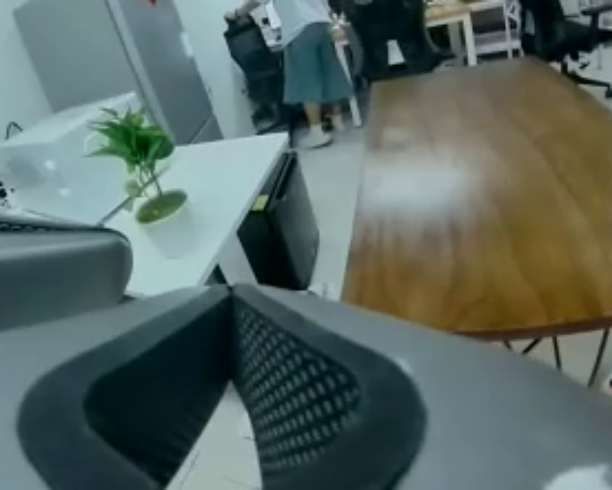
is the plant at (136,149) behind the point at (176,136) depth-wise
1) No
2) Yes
1
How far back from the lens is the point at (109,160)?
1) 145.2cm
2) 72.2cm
2
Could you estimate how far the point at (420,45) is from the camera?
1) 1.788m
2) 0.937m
1
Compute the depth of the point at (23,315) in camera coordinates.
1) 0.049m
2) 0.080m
2
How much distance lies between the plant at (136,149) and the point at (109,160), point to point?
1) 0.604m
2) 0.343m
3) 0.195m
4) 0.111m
2
